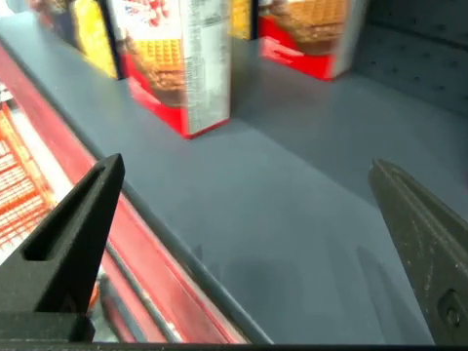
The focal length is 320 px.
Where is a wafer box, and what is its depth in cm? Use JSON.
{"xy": [310, 28], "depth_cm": 32.6}
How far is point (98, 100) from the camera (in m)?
0.319
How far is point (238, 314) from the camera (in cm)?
17.2
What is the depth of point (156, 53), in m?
0.236
